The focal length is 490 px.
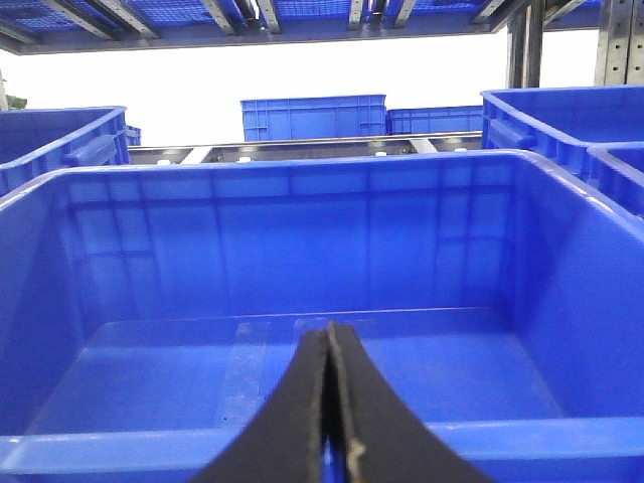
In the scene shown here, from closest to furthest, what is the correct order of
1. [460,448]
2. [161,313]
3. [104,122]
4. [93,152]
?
[460,448] → [161,313] → [93,152] → [104,122]

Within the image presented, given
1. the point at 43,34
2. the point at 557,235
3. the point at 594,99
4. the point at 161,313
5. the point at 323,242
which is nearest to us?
the point at 557,235

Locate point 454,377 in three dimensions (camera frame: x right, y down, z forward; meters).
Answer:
(0.112, 0.122, 0.412)

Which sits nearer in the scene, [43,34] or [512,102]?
[512,102]

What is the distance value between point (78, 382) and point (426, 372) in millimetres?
293

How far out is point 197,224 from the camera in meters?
0.46

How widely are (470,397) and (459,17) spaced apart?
1.94 m

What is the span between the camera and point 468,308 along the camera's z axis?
0.49 metres

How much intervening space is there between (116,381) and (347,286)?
221 millimetres

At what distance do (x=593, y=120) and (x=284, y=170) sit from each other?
0.56 meters

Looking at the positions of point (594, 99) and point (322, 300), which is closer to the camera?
point (322, 300)

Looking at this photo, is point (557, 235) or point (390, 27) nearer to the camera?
point (557, 235)

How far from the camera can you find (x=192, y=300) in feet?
1.62

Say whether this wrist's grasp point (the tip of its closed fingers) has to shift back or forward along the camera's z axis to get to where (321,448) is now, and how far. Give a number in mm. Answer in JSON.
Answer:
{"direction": "back", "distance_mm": 44}

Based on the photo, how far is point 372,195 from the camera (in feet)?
1.46

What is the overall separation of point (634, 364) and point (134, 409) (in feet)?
1.15

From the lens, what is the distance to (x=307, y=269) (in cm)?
47.6

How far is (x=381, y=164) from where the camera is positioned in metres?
0.43

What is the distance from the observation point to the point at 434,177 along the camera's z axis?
440 mm

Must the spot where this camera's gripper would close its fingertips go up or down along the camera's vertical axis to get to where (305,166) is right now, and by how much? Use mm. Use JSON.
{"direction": "up", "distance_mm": 88}

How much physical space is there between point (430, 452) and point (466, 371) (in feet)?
1.24

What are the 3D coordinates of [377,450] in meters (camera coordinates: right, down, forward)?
(0.008, 0.030, 0.068)

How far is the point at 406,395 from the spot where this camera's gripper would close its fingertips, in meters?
0.31

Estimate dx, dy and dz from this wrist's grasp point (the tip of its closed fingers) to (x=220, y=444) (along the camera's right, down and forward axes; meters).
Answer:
(-0.034, 0.036, 0.042)

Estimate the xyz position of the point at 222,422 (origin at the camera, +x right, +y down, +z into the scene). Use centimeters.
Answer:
(-7.3, 14.7, 38.1)

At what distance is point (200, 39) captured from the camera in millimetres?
1979

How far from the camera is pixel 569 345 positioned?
0.36 metres
